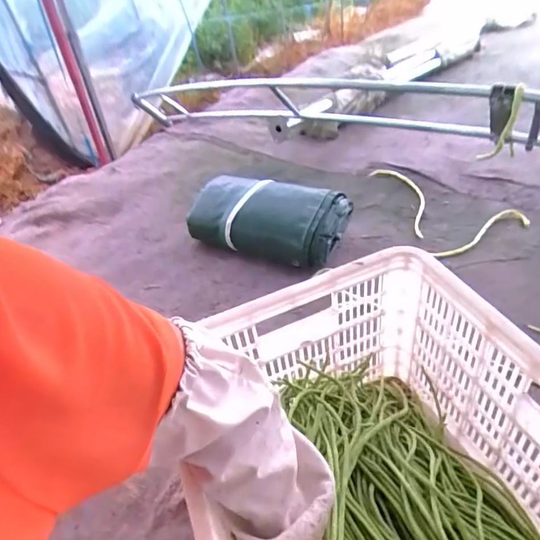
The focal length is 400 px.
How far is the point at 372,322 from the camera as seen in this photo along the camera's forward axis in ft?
2.253

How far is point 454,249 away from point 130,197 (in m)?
1.156

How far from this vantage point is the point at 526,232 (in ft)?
3.871

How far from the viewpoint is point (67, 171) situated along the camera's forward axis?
2.472 meters

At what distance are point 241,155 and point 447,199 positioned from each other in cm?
82.1

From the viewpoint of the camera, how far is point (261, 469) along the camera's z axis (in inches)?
15.01

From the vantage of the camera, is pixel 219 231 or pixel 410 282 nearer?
pixel 410 282

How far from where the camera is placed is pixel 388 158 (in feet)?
5.106

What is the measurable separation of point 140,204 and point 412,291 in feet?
3.691

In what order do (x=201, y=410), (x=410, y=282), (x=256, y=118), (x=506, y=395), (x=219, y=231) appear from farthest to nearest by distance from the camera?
(x=256, y=118)
(x=219, y=231)
(x=410, y=282)
(x=506, y=395)
(x=201, y=410)

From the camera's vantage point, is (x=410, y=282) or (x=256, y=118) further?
(x=256, y=118)

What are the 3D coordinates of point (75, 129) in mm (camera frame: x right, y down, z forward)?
(-1173, -850, 2407)

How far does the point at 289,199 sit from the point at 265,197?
71 millimetres

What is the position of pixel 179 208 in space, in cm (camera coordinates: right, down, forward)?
(-30.8, -20.9, 136.0)

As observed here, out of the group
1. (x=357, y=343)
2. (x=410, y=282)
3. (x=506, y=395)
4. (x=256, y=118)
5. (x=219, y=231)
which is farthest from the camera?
(x=256, y=118)

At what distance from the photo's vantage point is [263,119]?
158.4cm

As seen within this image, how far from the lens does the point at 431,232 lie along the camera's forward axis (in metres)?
1.224

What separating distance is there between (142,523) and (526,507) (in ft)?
1.910

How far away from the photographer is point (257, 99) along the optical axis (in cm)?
195.6

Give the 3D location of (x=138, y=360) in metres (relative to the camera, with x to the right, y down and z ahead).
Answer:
(-0.087, 0.059, 0.262)

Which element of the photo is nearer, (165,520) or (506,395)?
(506,395)

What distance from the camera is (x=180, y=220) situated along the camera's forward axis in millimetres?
1313

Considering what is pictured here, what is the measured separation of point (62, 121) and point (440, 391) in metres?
2.630
